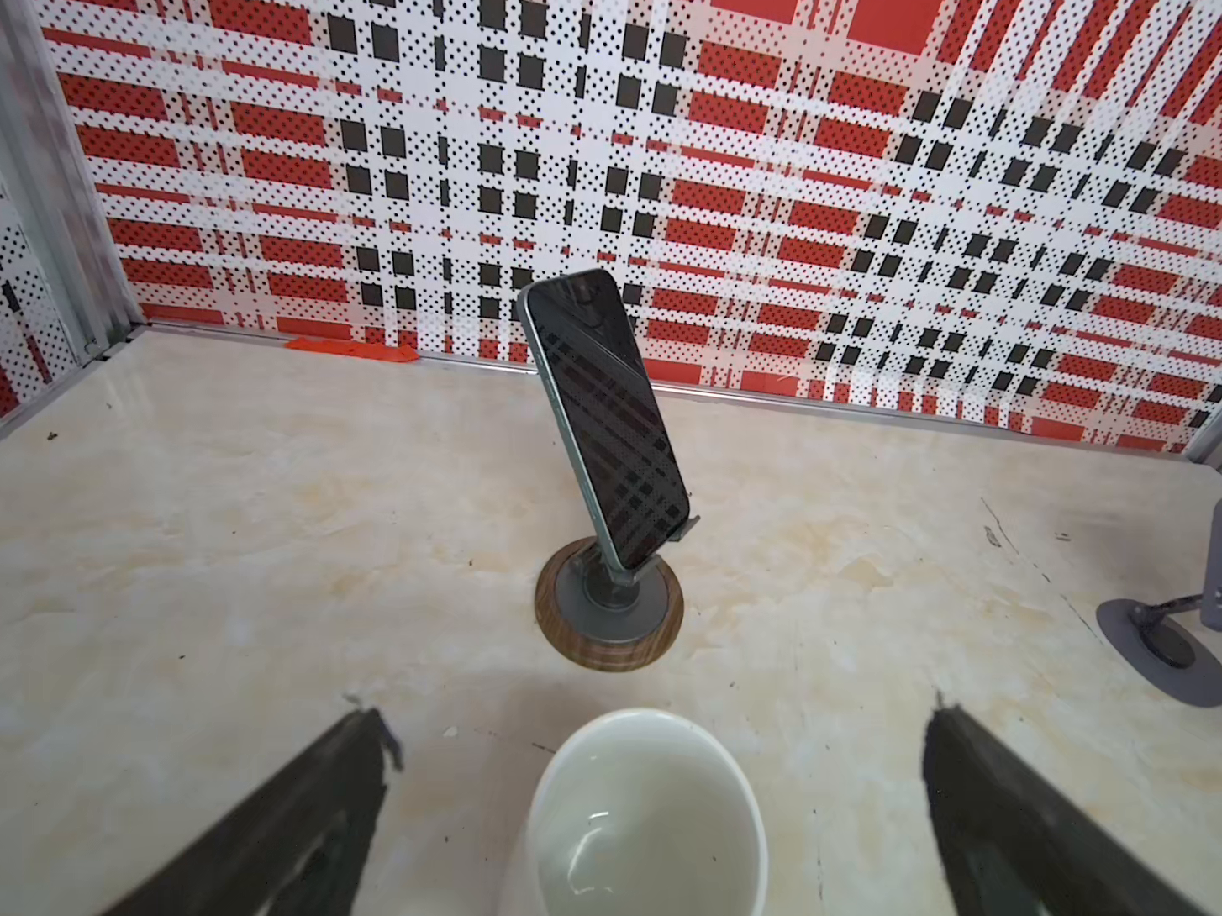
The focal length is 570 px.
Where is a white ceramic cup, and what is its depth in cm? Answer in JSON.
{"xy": [639, 851], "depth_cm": 24.8}
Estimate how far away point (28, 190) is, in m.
0.432
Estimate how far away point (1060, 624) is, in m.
0.418
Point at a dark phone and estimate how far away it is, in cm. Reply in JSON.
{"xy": [577, 326], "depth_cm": 29.2}
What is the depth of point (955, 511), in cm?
50.1
